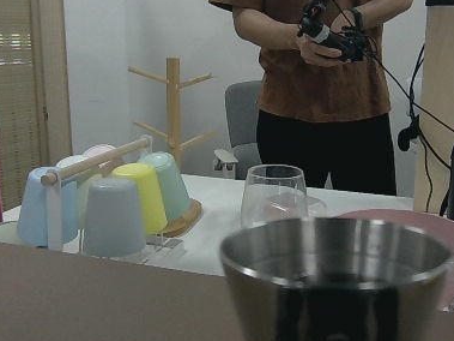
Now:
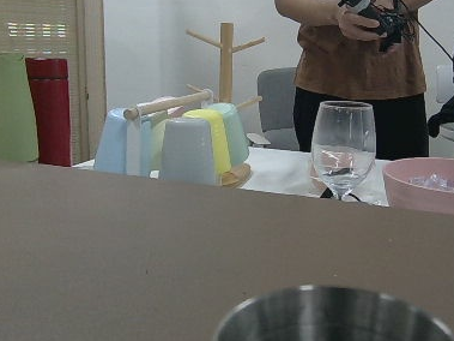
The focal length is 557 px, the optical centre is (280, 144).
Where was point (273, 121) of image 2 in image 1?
[242, 136]
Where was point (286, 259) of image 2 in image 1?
out of view
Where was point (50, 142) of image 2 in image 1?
out of view
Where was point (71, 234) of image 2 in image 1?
out of view
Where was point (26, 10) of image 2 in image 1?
out of view
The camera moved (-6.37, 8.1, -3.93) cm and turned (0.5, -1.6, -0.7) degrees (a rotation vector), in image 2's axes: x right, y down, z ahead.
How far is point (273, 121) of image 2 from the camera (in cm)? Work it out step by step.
In image 1: (242, 136)
Lens distortion: small
With the camera's turn undone = (242, 136) rotated by (-0.5, 1.6, 0.7) degrees = (258, 141)
Parallax in y = 141 − 121 = 20 px
Pixels from centre = 141 − 144 = -3 px
Depth = (focal length × move down − pixels from centre × move ahead) ÷ parallax = (557 × 8.1 − (-3) × (-3.93)) ÷ 20 = (4511.7 − 11.79) ÷ 20 = 4499.91 ÷ 20 = 225.0 cm
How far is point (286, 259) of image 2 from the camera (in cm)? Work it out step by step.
In image 1: out of view, so can't triangulate
Depth by eye ≈ 42.9 cm
